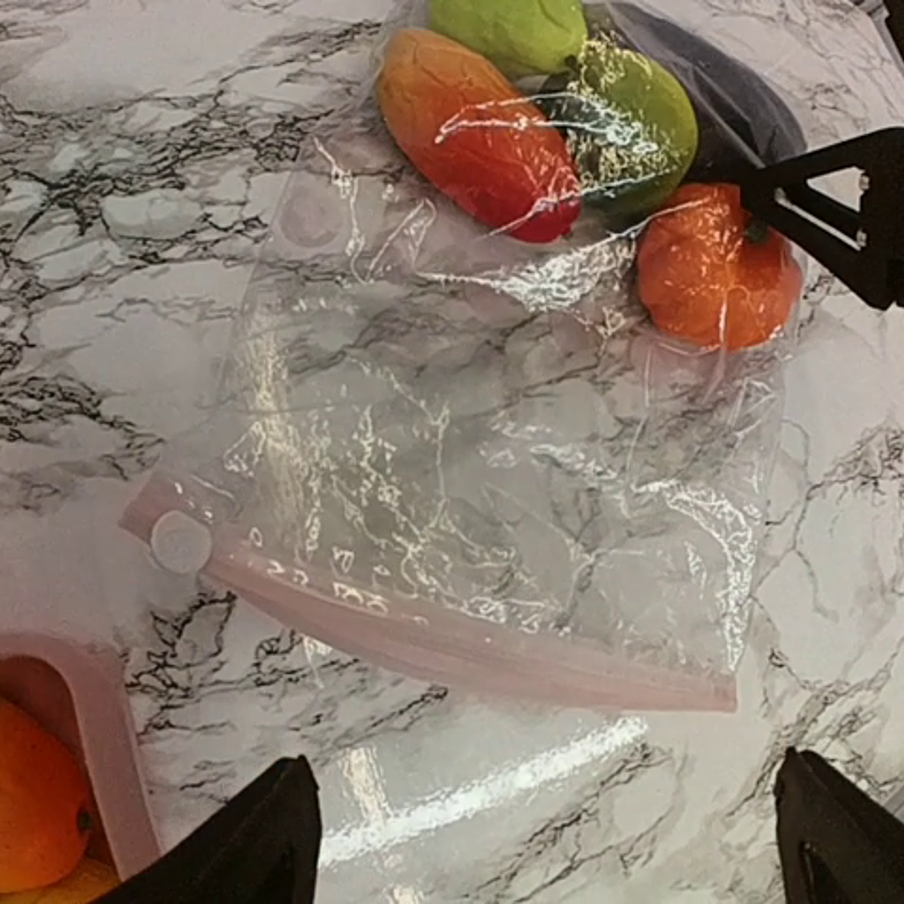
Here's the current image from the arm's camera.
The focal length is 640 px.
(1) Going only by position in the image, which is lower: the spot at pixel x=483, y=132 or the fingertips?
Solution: The fingertips
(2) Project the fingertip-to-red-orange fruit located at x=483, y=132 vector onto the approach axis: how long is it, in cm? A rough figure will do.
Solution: 18 cm
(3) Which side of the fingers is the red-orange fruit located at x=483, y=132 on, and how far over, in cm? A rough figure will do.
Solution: Left: 2 cm
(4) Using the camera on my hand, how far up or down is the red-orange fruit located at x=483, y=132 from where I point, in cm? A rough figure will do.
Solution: Up: 11 cm
